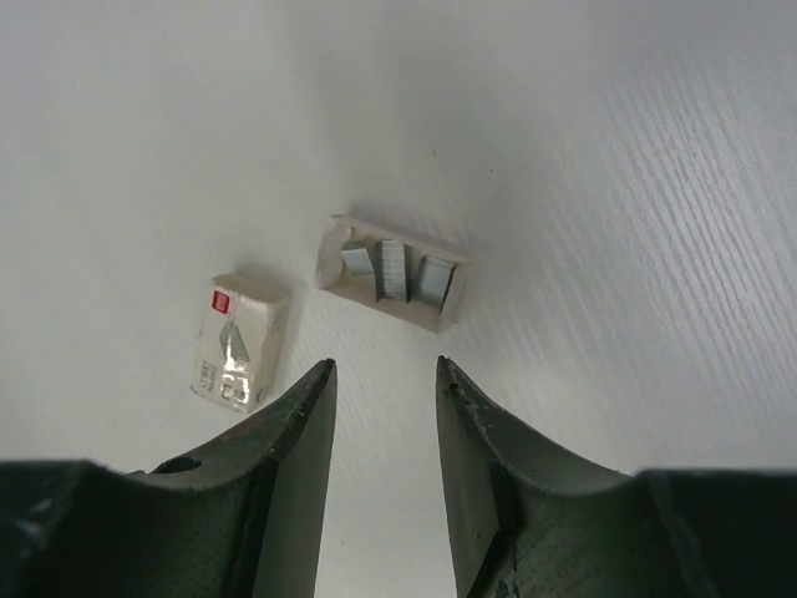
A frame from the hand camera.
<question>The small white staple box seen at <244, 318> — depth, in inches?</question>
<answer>Looks like 7.9 inches.</answer>
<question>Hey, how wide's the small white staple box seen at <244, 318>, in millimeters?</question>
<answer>Approximately 34 millimeters.</answer>
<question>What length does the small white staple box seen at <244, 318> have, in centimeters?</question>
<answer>close to 5.6 centimeters</answer>
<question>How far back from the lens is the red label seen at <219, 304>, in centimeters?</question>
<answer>Its depth is about 20.3 centimeters.</answer>
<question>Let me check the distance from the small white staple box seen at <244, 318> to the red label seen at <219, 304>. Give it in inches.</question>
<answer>That's roughly 0.5 inches.</answer>
